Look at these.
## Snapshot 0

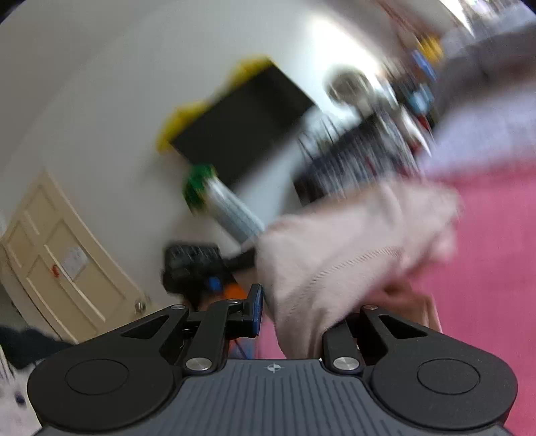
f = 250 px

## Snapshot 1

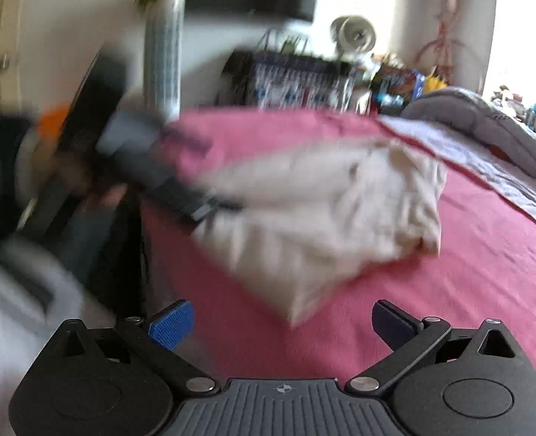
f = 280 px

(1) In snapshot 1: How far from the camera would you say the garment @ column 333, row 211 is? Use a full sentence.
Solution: Measured from the camera, the garment @ column 333, row 211 is 0.24 meters away.
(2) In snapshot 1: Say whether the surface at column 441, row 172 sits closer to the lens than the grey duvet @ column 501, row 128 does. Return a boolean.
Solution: true
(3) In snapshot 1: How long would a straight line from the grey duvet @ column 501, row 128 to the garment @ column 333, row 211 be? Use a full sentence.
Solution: The real-world distance between the grey duvet @ column 501, row 128 and the garment @ column 333, row 211 is approximately 0.97 meters.
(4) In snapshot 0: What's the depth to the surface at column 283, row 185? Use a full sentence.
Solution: From the lens, the surface at column 283, row 185 is about 1.53 meters away.
